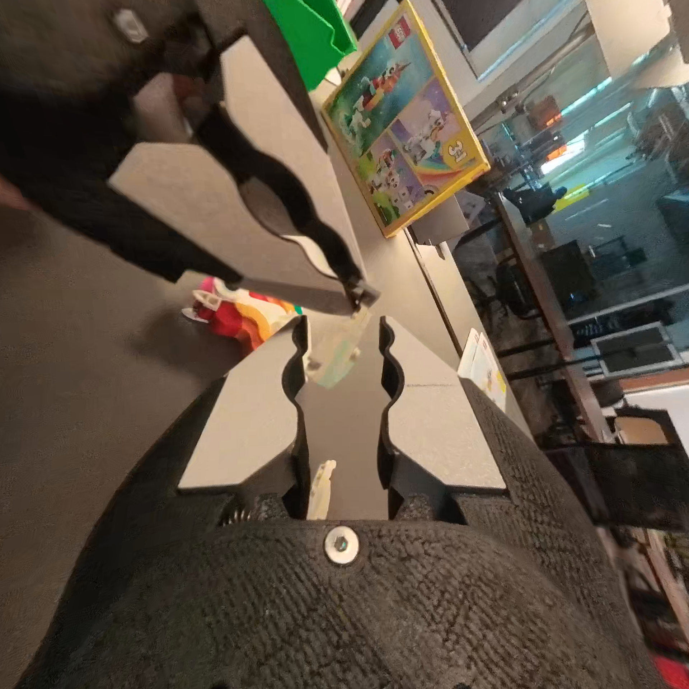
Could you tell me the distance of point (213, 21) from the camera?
0.083 meters

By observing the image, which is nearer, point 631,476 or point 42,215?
point 42,215

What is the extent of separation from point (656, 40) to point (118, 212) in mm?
797

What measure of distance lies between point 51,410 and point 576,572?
0.187 meters

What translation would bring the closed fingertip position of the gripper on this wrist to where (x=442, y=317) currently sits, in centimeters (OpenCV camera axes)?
(15.8, -2.9, 31.1)

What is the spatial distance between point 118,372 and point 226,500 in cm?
12.8

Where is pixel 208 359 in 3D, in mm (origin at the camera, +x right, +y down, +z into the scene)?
(-86, 9, 183)

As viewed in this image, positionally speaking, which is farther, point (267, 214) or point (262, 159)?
point (267, 214)

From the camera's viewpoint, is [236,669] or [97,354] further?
[97,354]

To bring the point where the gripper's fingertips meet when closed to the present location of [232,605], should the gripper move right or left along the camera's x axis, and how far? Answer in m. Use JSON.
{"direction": "left", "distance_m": 0.017}

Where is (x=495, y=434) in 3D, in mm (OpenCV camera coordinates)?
(39, 23, 75)

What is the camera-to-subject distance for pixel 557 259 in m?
2.677

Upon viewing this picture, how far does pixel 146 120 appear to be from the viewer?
0.090 m

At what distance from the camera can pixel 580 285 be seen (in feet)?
8.550

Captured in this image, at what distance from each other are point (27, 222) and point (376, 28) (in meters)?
3.709

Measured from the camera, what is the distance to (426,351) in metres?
0.107

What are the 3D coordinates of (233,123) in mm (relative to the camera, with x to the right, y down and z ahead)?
(-35, -69, 90)

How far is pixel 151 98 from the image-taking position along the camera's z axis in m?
0.090

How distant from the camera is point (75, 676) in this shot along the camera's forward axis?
0.038m

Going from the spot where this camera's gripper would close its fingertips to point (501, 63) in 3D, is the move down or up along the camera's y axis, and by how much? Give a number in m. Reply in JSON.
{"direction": "up", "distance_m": 3.717}

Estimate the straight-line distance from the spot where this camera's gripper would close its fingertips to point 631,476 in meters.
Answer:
2.154

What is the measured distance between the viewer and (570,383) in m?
1.847

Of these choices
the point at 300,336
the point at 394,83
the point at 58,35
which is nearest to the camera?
the point at 58,35

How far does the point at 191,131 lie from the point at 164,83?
0.047 feet

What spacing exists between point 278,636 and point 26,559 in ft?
0.453

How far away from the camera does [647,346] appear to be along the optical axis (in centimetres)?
154.4

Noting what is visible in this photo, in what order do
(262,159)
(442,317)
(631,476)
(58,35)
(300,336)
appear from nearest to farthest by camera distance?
(58,35) → (262,159) → (300,336) → (442,317) → (631,476)
